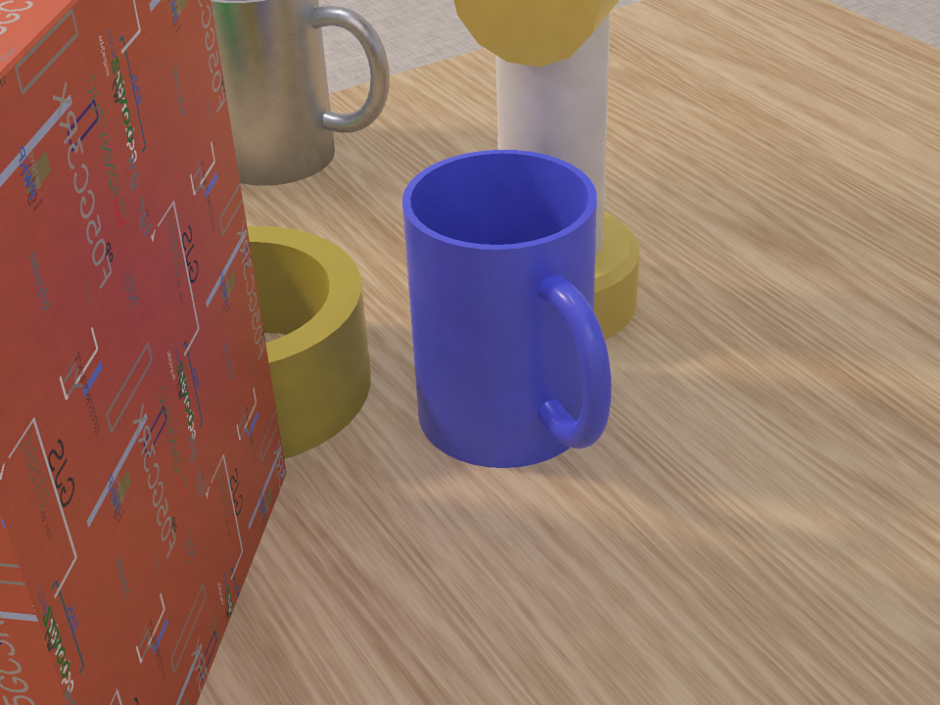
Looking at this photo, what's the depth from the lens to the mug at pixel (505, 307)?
465mm, roughly.
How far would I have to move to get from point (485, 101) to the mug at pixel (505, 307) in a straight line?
About 323mm.
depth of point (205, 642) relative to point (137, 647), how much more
Point (205, 642) is farther by 57mm.
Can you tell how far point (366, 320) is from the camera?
592mm or so.
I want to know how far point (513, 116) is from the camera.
About 522mm from the camera.
